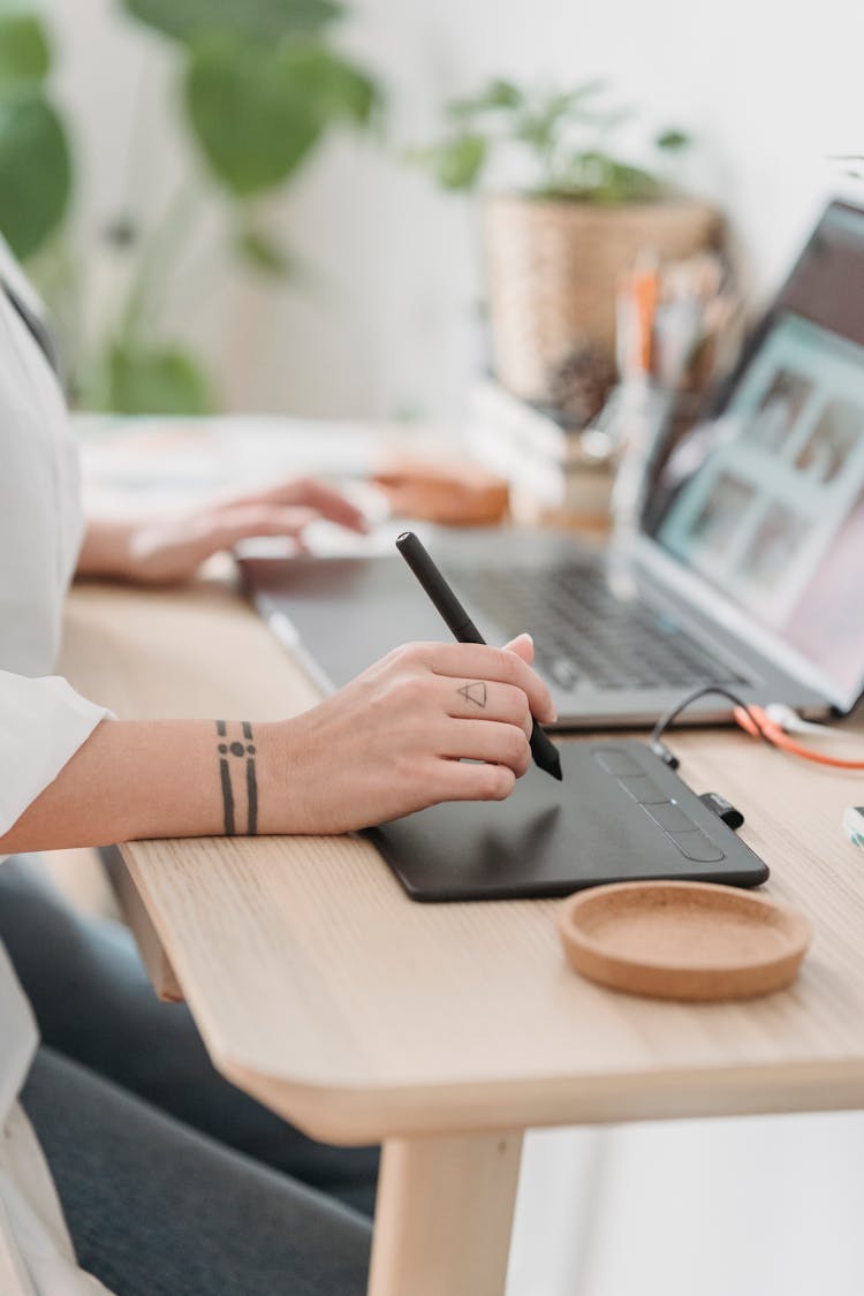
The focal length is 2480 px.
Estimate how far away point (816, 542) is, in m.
1.331
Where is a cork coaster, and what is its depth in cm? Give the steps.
Pixel: (683, 941)
Edge pixels: (559, 929), (804, 949)
Apparent span = sqrt((804 - 559)**2 + (949 - 929)**2) = 246 px
Real span ~ 9.8 cm
Distance = focal length * real span / apparent span = 2480 * 9.8 / 246 = 98.8 cm
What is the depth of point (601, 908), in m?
0.999
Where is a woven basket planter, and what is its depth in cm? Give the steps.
Pixel: (570, 273)
Edge pixels: (492, 331), (684, 198)
Apparent span = sqrt((684 - 492)**2 + (331 - 198)**2) = 234 px
Real span ~ 16.0 cm
Distance = focal length * real span / apparent span = 2480 * 16.0 / 234 = 169.6 cm
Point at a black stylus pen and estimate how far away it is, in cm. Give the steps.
Pixel: (467, 633)
Edge pixels: (402, 535), (560, 778)
Apparent span = sqrt((560 - 402)**2 + (778 - 535)**2) = 290 px
Real span ~ 13.0 cm
Distance = focal length * real span / apparent span = 2480 * 13.0 / 290 = 111.2 cm
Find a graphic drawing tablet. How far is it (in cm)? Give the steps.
Pixel: (570, 833)
Edge pixels: (380, 849), (721, 821)
Apparent span = sqrt((721 - 380)**2 + (849 - 821)**2) = 342 px
Real span ~ 14.8 cm
Distance = focal length * real span / apparent span = 2480 * 14.8 / 342 = 107.3 cm
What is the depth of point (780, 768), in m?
1.189
